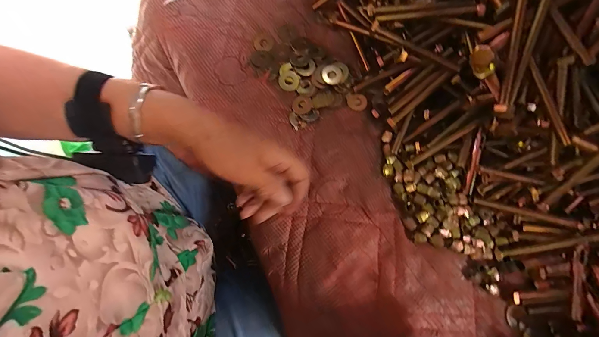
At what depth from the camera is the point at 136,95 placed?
0.781 ft

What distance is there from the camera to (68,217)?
7.31 inches

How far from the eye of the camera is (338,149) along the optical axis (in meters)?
0.318

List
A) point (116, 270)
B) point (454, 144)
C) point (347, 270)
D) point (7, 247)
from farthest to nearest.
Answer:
1. point (454, 144)
2. point (347, 270)
3. point (116, 270)
4. point (7, 247)

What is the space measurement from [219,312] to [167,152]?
23.6cm

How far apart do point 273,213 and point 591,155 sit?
0.298 metres

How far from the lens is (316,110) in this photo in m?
0.329

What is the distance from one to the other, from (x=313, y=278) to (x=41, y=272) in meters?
0.222

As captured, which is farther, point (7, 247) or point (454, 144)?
point (454, 144)

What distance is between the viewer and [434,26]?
0.302 meters

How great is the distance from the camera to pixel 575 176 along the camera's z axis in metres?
0.263

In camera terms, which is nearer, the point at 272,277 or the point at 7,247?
the point at 7,247

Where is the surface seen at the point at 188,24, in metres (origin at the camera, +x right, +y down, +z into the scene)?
(-0.136, -0.178, 0.335)

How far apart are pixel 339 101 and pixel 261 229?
179 mm

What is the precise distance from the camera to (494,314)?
11.46 inches

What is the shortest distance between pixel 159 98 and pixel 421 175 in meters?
0.283

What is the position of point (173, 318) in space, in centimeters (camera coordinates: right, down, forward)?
(-11.3, 13.4, 24.3)

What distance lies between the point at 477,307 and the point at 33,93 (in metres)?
0.467

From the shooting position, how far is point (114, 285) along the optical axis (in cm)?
19.5

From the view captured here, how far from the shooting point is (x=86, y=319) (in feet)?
0.561

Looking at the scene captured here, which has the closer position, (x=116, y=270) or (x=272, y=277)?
(x=116, y=270)

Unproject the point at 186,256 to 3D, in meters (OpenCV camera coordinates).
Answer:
(-0.132, 0.102, 0.317)

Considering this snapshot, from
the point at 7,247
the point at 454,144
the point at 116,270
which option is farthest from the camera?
the point at 454,144
